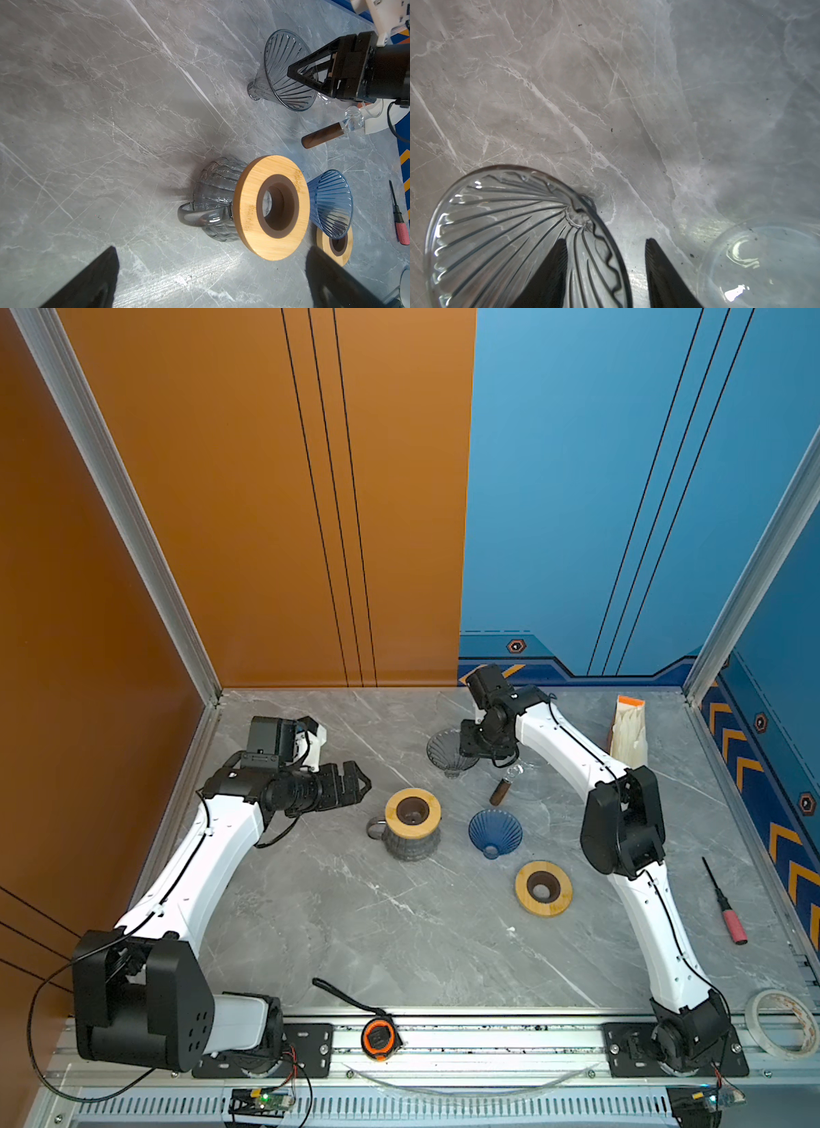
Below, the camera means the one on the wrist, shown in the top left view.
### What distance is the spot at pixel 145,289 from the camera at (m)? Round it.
I'd say 0.24 m.

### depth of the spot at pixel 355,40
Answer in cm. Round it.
The spot at pixel 355,40 sits about 21 cm away.

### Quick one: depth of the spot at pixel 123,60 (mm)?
Its depth is about 249 mm.

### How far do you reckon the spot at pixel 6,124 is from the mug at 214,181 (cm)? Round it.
Looks like 22 cm.

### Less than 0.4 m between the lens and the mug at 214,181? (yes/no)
Yes

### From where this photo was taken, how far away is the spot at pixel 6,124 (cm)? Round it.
Close to 20 cm.

